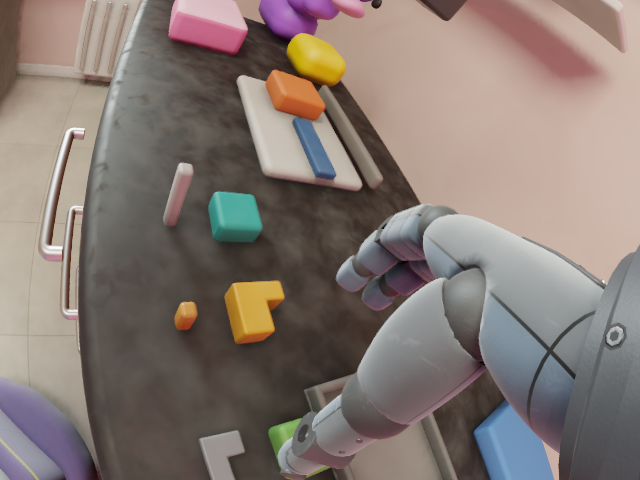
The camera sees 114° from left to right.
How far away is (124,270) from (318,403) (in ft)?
0.695

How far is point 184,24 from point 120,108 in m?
0.277

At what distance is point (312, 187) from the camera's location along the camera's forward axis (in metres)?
0.473

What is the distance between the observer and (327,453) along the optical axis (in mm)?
89

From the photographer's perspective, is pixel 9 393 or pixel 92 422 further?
pixel 9 393

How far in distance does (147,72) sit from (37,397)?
2.737 ft

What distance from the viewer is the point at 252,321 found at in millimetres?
264

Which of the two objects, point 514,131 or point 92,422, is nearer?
point 92,422

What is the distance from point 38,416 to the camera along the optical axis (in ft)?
1.606

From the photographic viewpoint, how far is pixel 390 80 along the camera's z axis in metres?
1.121

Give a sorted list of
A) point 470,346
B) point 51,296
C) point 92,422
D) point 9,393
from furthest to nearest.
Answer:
point 51,296
point 9,393
point 92,422
point 470,346

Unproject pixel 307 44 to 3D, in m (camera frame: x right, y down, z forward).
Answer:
(-0.030, -0.463, 0.663)

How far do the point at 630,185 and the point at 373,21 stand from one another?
1.194 meters

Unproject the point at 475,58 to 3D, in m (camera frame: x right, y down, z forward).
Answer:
(0.497, -0.580, 0.829)

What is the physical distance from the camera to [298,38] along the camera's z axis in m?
0.685

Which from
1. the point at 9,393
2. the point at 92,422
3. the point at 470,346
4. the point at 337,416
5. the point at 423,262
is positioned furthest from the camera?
the point at 9,393

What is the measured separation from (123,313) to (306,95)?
44.2 cm

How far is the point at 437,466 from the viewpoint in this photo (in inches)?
11.59

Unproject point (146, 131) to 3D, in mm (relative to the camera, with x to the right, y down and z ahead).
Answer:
(-224, -140, 356)

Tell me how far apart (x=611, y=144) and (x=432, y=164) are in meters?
0.571

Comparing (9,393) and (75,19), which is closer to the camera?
(9,393)

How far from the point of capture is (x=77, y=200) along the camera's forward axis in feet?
3.475

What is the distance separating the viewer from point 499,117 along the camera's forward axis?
0.786m
